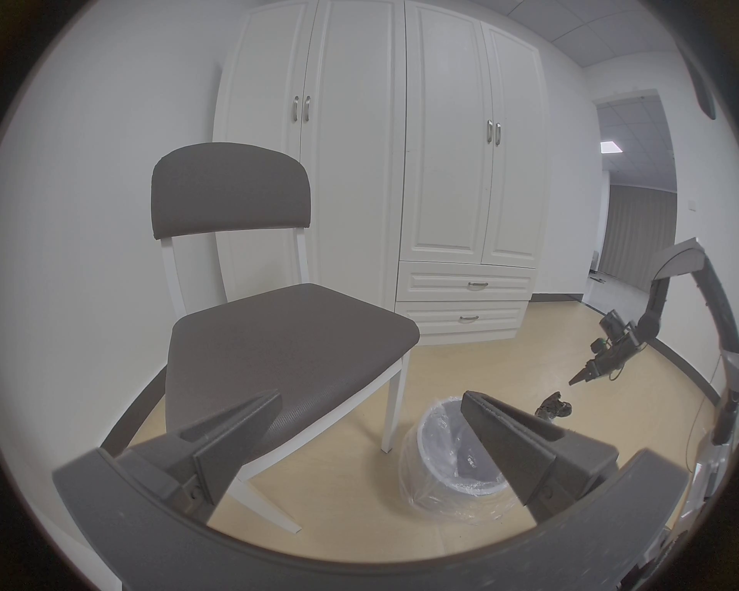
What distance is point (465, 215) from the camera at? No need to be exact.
about 77cm
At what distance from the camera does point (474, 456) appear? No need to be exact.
about 37cm
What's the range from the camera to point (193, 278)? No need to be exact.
about 81cm
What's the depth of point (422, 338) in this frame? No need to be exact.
about 100cm
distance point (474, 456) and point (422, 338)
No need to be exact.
about 65cm
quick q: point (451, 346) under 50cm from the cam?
no
